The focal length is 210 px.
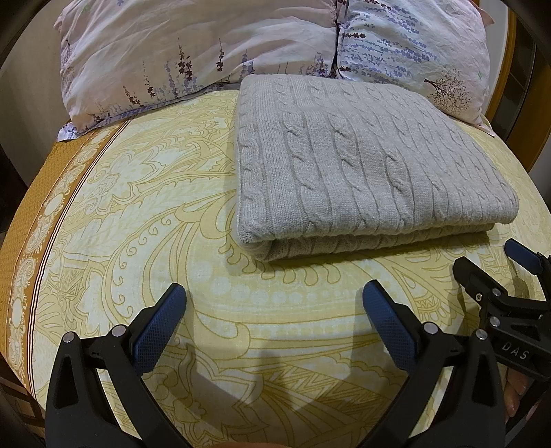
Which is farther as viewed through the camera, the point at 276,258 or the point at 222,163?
the point at 222,163

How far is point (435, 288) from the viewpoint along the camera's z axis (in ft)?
0.348

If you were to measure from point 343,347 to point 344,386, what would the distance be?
2.2 cm

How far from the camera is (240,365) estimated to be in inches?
3.43

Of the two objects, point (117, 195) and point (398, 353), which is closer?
point (398, 353)

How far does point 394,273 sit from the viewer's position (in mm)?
114

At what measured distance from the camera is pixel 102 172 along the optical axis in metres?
0.184

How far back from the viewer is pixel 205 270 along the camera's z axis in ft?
0.382

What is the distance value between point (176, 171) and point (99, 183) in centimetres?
10.7

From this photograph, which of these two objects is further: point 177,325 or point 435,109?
point 435,109

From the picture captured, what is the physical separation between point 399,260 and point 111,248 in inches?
7.95

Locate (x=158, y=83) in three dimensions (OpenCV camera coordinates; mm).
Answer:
(-180, -217, 239)

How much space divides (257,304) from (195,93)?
329mm

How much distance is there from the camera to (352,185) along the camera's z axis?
0.107m

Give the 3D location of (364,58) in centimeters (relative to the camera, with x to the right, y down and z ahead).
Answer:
(14.4, -26.4, 23.9)

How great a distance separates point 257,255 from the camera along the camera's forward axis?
0.110 meters

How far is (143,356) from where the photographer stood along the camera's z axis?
58 mm
